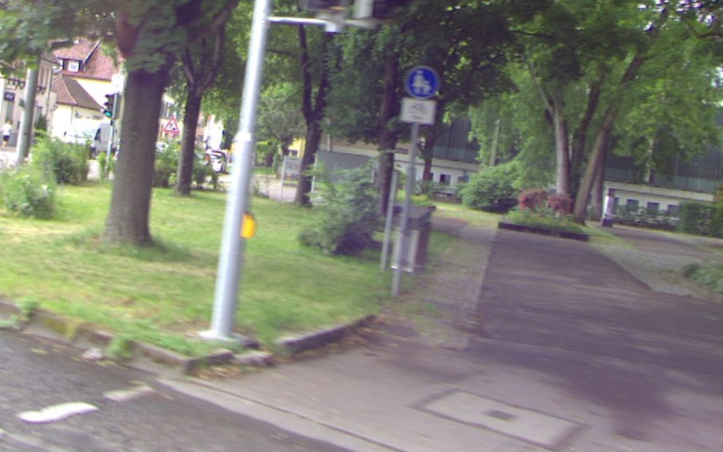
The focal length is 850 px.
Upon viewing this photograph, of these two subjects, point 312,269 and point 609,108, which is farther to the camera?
point 609,108

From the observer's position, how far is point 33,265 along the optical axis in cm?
850

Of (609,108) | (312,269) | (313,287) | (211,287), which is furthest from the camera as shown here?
(609,108)

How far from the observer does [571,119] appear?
43.0m

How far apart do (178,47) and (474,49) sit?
14.1 meters

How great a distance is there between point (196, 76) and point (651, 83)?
19.1m

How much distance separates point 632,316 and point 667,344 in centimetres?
206

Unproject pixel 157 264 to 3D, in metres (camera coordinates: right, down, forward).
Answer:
(-2.49, 0.47, 10.22)

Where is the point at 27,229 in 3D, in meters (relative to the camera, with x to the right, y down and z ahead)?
(-5.06, 0.08, 12.36)

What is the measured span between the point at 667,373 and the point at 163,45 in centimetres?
608

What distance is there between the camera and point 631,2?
27.6 feet

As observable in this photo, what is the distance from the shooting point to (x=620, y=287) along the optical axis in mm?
17047

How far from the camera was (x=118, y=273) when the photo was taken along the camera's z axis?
8.88m

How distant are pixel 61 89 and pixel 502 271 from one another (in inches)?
2309

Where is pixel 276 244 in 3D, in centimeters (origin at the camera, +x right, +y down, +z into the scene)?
(-158, 34, 1562)

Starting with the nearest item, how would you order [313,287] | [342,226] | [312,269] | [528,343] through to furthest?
[528,343], [313,287], [312,269], [342,226]

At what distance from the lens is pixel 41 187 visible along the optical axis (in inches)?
621

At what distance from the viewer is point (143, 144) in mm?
10915

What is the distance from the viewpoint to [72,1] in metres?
8.99

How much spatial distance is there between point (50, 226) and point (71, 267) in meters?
4.76

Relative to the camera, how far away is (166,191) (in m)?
25.8

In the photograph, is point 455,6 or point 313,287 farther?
point 455,6

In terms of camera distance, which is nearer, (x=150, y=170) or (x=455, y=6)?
(x=150, y=170)
